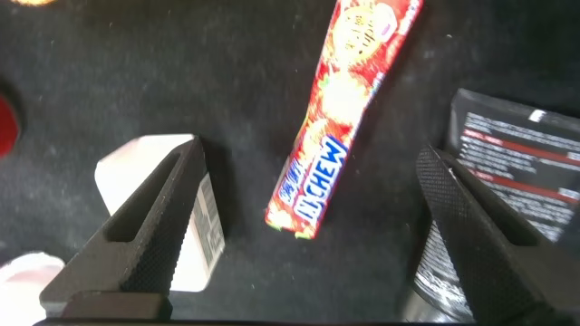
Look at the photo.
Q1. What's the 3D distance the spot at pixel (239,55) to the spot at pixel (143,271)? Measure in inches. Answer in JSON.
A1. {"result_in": 4.0}

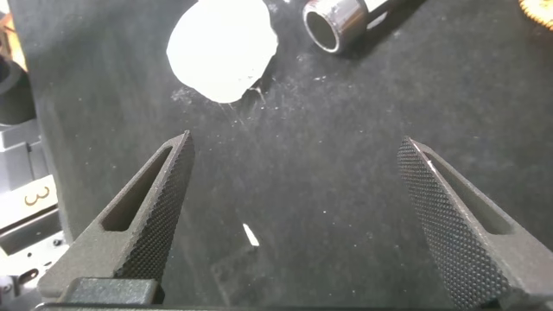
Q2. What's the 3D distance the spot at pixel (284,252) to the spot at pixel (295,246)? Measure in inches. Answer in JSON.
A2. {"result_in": 0.4}

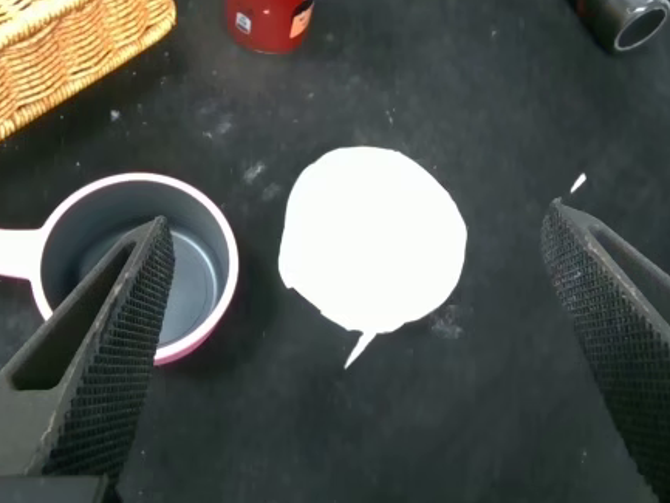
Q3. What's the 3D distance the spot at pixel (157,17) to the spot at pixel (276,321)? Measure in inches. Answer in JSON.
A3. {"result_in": 7.9}

